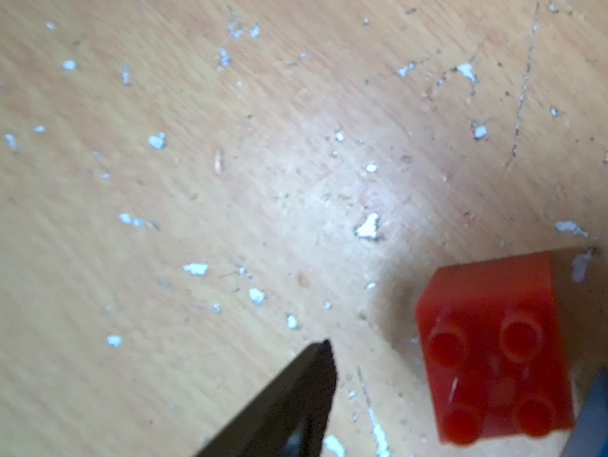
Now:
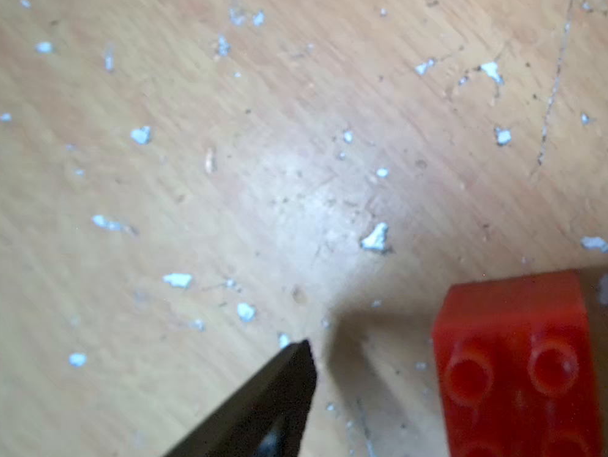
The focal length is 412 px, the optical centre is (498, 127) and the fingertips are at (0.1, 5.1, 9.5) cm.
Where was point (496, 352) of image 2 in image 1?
[471, 325]
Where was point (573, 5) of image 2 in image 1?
[540, 7]
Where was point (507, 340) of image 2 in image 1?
[481, 315]
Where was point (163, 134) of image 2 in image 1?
[176, 139]
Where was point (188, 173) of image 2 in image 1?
[200, 174]
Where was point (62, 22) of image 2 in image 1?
[83, 41]
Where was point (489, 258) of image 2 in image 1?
[471, 243]
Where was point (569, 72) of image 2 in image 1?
[538, 70]
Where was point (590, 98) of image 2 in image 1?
[558, 93]
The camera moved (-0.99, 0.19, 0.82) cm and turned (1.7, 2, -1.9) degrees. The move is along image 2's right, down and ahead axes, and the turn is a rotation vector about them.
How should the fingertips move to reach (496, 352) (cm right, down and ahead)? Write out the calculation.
Match in image 1: (471, 325)
Lens distortion: small
With the camera's turn undone = (471, 325) rotated by (-1.7, -2, 1.9) degrees = (449, 340)
Parallax in x = 449 − 496 = -47 px
Pixels from centre = 449 − 498 = -49 px
Depth = (focal length × move right − pixels from centre × move ahead) / parallax = (412 × (-0.99) − (-49) × 0.82) / (-47) = (-407.88 − (-40.18)) / (-47) = -367.7 / (-47) = 7.8 cm
Right of the camera ≈ 0.0 cm
Down from the camera ≈ 4.0 cm
From the fingertips = (right, down, depth) − fingertips = (0.0, 4.0, 7.8) − (0.1, 5.1, 9.5) = (-0.1, -1.1, -1.7) cm
Would the fingertips close on that exact spot? maybe
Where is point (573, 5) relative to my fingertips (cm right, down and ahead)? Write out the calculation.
Match in image 1: (540, 7)
Lens distortion: small
With the camera's turn undone = (540, 7) rotated by (-1.7, -2, 1.9) degrees = (529, 22)
Parallax in x = 529 − 573 = -44 px
Pixels from centre = 529 − 498 = 31 px
Depth = (focal length × move right − pixels from centre × move ahead) / parallax = (412 × (-0.99) − 31 × 0.82) / (-44) = (-407.88 − 25.42) / (-44) = -433.3 / (-44) = 9.8 cm
Right of the camera ≈ 1.8 cm
Down from the camera ≈ -2.7 cm
From the fingertips = (right, down, depth) − fingertips = (1.8, -2.7, 9.8) − (0.1, 5.1, 9.5) = (1.7, -7.8, 0.3) cm
Would the fingertips close on that exact spot? no
